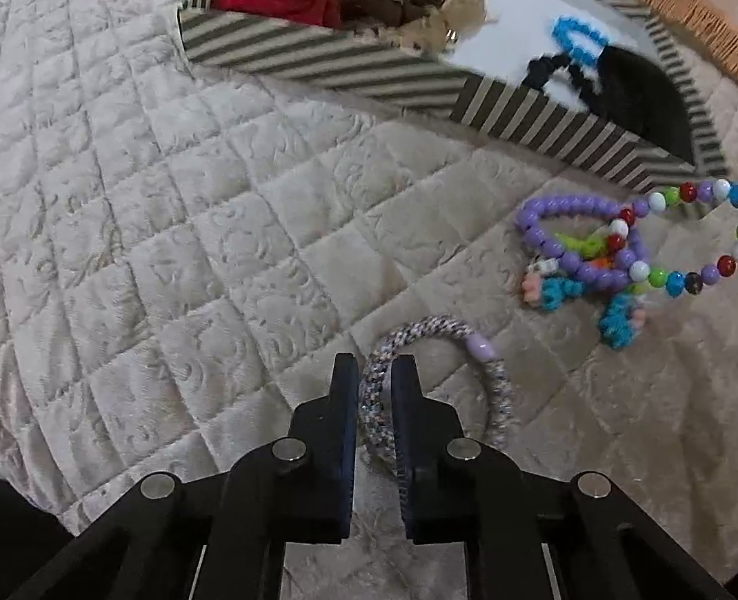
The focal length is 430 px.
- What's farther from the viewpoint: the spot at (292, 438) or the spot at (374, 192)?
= spot at (374, 192)
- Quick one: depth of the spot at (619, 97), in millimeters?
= 219
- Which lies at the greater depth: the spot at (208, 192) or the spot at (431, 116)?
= spot at (431, 116)
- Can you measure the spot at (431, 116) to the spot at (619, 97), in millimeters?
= 138
